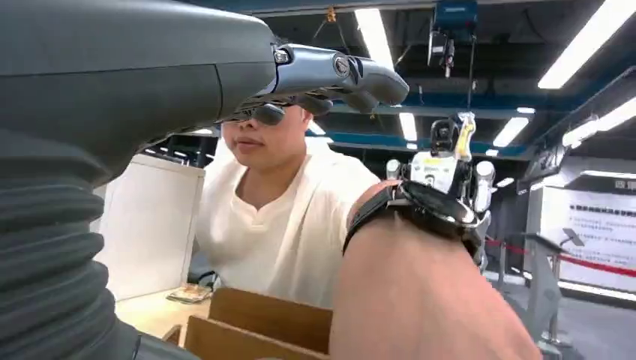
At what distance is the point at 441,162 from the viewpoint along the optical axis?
6.232 ft

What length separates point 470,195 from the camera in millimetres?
1866

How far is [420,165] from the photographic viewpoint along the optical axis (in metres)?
1.952

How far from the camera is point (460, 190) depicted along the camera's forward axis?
1.854 metres

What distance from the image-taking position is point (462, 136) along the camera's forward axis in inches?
75.14

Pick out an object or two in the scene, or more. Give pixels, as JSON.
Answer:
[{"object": "box wall", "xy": [262, 319]}]
